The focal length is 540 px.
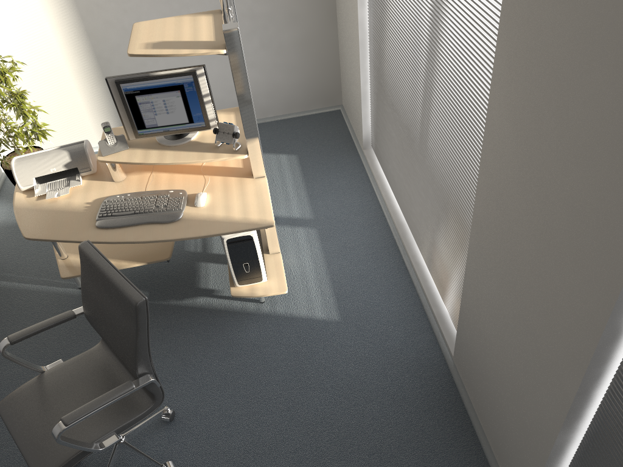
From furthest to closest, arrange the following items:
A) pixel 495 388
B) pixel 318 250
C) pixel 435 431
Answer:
1. pixel 318 250
2. pixel 435 431
3. pixel 495 388

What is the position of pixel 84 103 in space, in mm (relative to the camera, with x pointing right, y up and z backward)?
(-1887, 1087, -4492)

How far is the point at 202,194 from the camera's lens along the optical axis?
287cm

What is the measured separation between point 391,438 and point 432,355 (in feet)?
1.72

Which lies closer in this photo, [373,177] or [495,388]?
[495,388]

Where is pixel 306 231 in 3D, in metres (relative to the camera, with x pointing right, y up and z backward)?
(-0.04, 0.01, -3.72)

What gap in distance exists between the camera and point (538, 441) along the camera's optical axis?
6.30 feet

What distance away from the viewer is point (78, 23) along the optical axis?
4076mm

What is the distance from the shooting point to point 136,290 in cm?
201

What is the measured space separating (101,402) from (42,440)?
377mm

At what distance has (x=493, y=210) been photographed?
194 centimetres

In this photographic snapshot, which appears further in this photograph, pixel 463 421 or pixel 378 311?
pixel 378 311

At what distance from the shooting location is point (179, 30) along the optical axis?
272 cm

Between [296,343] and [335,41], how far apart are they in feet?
8.76

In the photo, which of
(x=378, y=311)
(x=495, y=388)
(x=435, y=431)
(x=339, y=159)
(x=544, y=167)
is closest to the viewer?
(x=544, y=167)

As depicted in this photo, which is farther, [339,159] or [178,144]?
[339,159]

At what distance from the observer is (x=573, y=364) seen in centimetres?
157

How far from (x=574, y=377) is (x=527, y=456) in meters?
0.64

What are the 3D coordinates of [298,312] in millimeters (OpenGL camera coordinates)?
(-78, -467, -3201)

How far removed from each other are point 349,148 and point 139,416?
281 centimetres

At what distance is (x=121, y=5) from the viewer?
4040 mm

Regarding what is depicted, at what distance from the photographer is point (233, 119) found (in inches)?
125

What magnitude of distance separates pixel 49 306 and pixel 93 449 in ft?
5.36
